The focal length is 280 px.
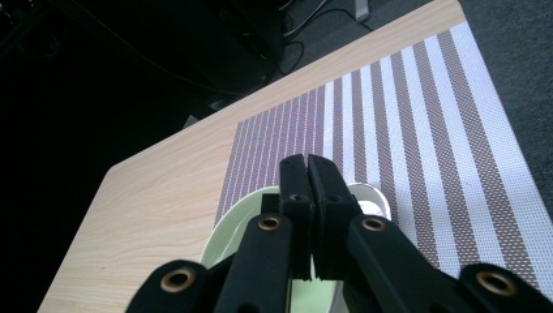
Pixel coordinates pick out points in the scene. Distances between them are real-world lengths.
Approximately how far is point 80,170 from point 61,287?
2.681 feet

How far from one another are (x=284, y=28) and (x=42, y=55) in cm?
142.3

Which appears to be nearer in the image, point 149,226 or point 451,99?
point 451,99

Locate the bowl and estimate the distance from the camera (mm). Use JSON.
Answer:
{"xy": [228, 228], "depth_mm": 234}

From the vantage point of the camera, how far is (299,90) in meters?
0.379

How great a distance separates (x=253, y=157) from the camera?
0.369 m

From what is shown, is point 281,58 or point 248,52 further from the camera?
point 281,58

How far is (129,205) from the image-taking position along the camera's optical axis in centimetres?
54.6

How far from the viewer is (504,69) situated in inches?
35.49

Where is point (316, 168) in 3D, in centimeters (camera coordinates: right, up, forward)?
(1.3, -0.4, 9.6)

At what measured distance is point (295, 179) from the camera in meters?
0.091

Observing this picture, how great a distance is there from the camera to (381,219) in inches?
2.80

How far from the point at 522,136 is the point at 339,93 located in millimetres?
760

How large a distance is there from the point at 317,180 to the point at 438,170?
165 millimetres

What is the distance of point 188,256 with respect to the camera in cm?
35.1

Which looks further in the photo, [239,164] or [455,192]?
[239,164]

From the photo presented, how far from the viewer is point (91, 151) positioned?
128.3 centimetres

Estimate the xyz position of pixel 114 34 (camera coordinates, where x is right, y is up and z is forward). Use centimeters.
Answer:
(-78.1, 58.7, 135.6)
